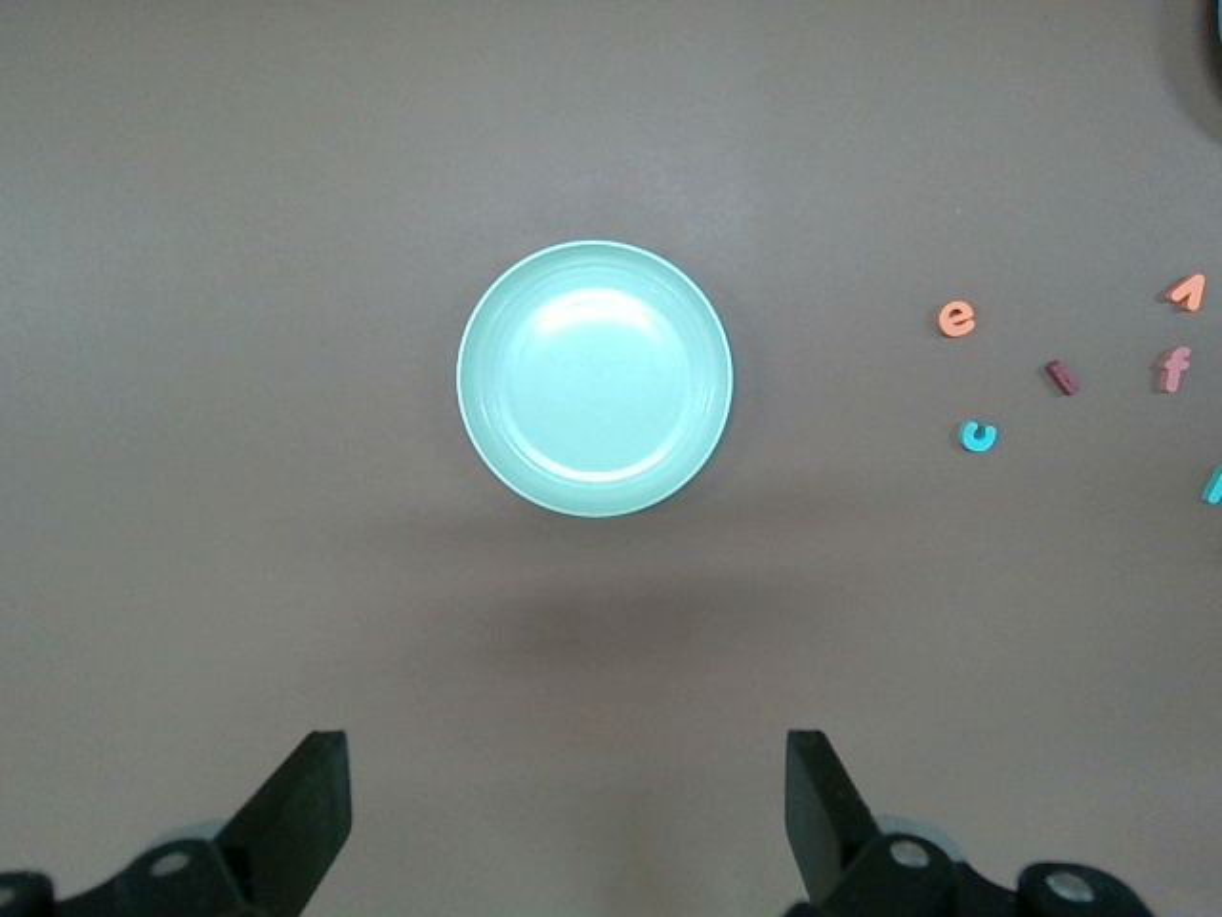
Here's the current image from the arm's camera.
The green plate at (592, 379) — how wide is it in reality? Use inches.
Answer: The green plate at (592, 379): about 7.8 in.
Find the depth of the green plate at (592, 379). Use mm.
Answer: It's about 548 mm away.
